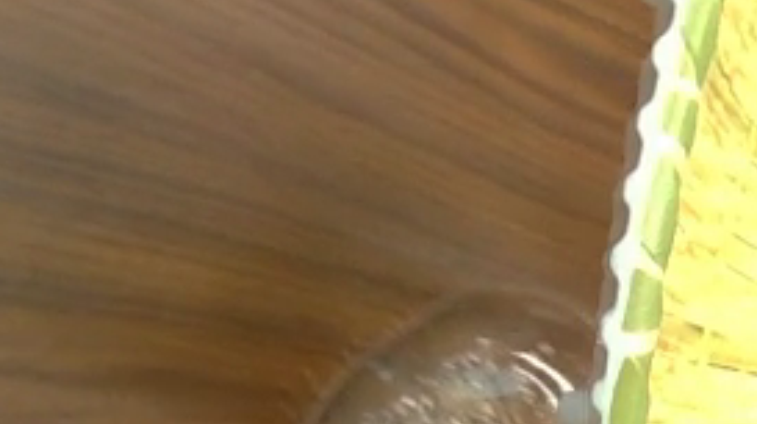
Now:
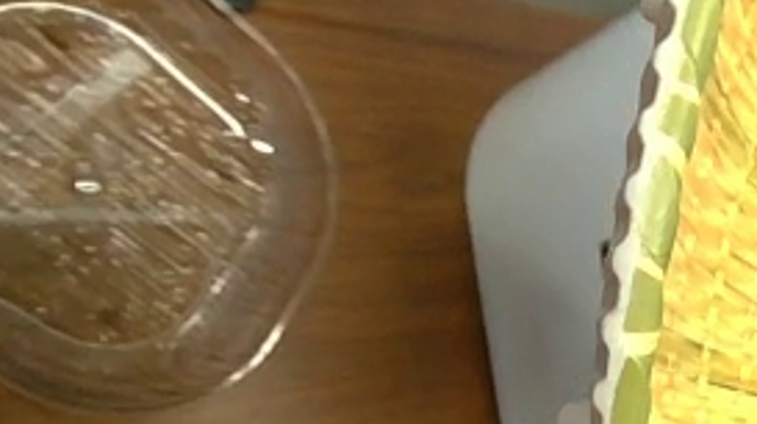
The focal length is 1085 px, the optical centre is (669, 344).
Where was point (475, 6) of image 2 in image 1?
out of view
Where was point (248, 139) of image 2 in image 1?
out of view
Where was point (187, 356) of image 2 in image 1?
out of view
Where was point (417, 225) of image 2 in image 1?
out of view
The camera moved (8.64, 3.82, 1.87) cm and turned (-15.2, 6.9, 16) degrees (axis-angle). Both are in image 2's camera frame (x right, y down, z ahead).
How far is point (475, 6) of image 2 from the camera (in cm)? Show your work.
Match in image 1: out of view, so can't triangulate
Depth ~ 46.8 cm
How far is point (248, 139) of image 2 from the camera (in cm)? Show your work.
Match in image 1: out of view, so can't triangulate
Depth ~ 38.0 cm
